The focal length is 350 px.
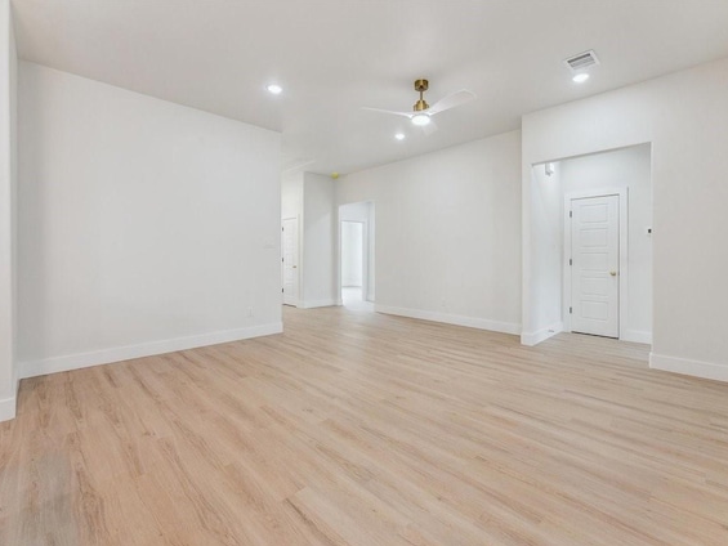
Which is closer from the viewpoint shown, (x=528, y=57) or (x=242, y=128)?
(x=528, y=57)

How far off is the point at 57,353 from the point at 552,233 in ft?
20.9

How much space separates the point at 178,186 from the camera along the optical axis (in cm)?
448

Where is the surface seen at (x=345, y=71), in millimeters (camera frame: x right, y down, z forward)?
(-173, -2047, 3557)

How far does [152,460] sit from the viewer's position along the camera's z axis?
81.9 inches

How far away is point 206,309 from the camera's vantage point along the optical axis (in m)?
4.76

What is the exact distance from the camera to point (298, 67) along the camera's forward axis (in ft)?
11.6

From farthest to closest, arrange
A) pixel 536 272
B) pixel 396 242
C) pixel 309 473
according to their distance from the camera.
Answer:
pixel 396 242, pixel 536 272, pixel 309 473

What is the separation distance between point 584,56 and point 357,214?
21.9 feet

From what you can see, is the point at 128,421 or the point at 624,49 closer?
the point at 128,421

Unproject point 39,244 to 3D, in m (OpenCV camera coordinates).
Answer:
(-3.21, -0.29, 3.62)

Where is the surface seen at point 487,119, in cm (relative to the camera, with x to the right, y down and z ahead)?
(171, -211, 472)

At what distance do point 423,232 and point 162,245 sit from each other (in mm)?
4212

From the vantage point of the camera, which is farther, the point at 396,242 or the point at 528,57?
the point at 396,242

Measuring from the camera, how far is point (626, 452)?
205cm

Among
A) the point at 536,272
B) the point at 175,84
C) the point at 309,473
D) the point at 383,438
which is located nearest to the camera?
the point at 309,473

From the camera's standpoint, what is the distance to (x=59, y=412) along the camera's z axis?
2.75 m

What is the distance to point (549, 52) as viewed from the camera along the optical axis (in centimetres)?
313

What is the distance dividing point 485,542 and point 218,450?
1.58 meters

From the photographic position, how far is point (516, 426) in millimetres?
2387

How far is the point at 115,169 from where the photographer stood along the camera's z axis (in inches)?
159

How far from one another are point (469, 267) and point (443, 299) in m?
0.78

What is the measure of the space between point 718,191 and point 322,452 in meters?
4.20
